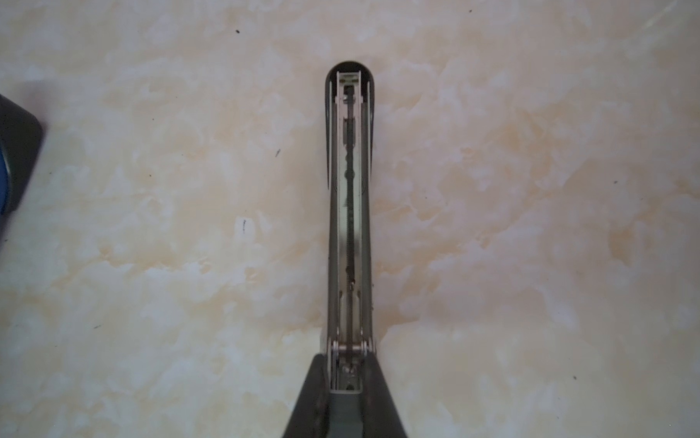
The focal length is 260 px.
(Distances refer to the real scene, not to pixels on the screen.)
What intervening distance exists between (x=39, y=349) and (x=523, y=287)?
0.922 ft

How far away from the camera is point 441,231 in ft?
0.52

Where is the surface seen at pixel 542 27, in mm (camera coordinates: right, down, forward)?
(132, -123, 183)

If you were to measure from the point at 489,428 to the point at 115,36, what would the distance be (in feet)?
1.10

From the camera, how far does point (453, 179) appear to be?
0.534 feet

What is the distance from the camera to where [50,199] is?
0.525 feet

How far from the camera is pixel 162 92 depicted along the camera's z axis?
0.17m

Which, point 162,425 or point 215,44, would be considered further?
point 215,44

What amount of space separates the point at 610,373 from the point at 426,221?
122 millimetres

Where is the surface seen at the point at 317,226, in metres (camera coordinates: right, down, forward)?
(-0.020, 0.004, 0.157)

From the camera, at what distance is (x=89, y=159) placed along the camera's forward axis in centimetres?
16.5

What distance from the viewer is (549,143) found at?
0.549 feet

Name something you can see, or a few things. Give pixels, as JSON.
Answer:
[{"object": "stapler", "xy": [348, 212]}]

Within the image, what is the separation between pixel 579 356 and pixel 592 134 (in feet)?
0.41

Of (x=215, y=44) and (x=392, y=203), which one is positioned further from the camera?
(x=215, y=44)

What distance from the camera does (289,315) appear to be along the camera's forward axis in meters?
0.15

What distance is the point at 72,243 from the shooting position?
0.15 meters
